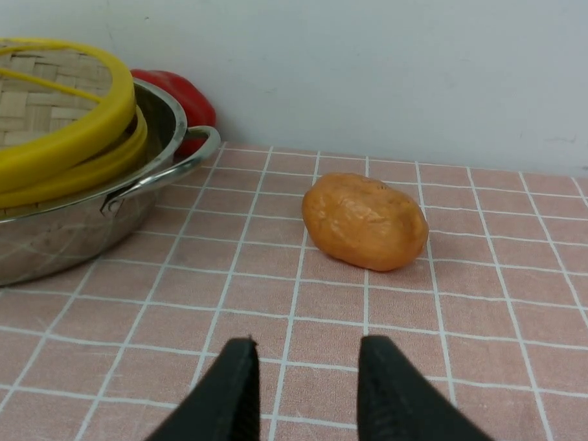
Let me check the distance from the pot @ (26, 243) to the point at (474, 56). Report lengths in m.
0.405
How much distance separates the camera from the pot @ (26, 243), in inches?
14.3
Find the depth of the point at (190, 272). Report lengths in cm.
42.3
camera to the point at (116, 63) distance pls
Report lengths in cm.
45.9
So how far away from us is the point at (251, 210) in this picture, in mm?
500
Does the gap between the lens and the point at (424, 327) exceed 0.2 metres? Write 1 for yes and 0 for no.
1
